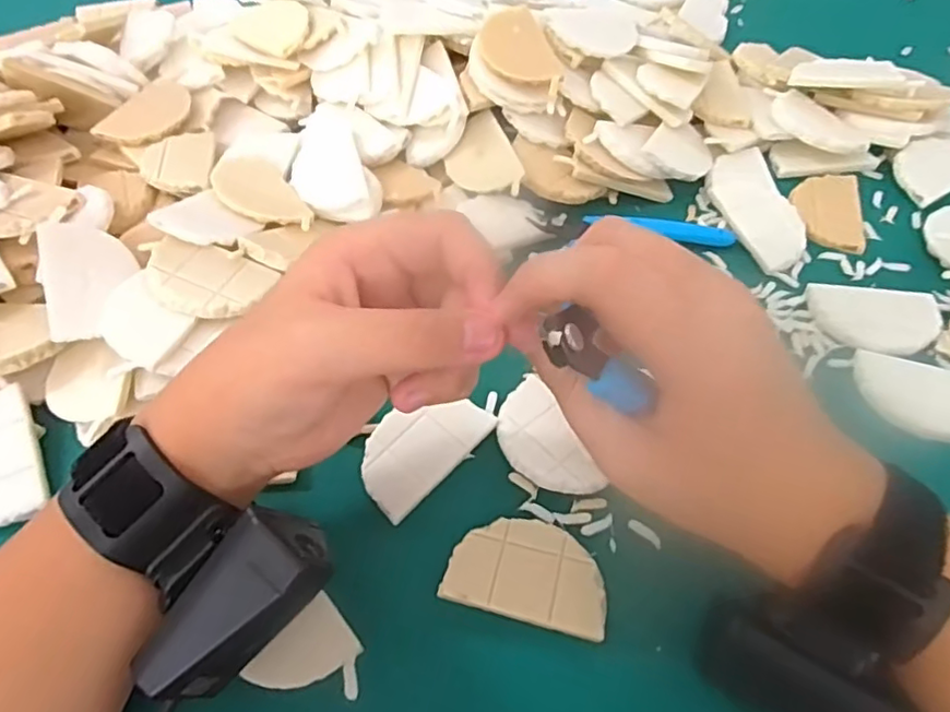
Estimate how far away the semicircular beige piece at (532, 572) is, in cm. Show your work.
Endpoints: (448, 559), (607, 604)
True size ≈ 7.1 cm
Size in the image = √((607 − 448)² + (604 − 559)²) = 165 px
Focal length ≈ 640 px
Depth = focal length × true size / size in the image = 640 × 7.1 / 165 = 27.5 cm
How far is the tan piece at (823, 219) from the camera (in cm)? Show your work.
Endpoints: (829, 174), (829, 248)
True size ≈ 4.7 cm
Size in the image = 248 − 174 = 74 px
Depth = focal length × true size / size in the image = 640 × 4.7 / 74 = 40.6 cm
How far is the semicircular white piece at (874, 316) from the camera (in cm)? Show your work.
Endpoints: (808, 310), (943, 324)
True size ≈ 7.5 cm
Size in the image = √((943 − 808)² + (324 − 310)²) = 136 px
Depth = focal length × true size / size in the image = 640 × 7.5 / 136 = 35.3 cm
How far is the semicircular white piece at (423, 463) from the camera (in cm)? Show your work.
Endpoints: (368, 495), (468, 399)
True size ≈ 6.7 cm
Size in the image = √((468 − 368)² + (495 − 399)²) = 139 px
Depth = focal length × true size / size in the image = 640 × 6.7 / 139 = 30.8 cm
